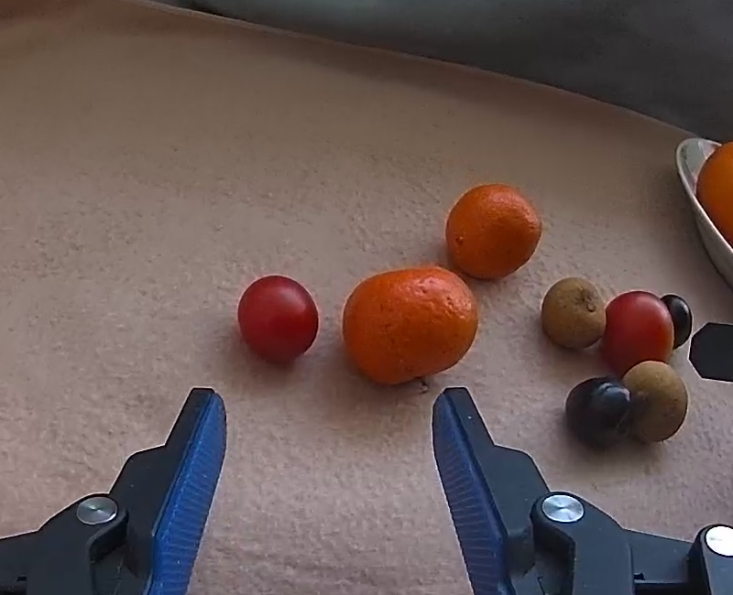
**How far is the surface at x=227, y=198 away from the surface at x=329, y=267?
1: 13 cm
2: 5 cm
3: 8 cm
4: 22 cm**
2: 5 cm

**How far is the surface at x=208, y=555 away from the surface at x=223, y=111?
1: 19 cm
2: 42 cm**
1: 19 cm

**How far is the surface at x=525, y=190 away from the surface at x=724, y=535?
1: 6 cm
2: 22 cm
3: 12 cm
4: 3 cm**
2: 22 cm

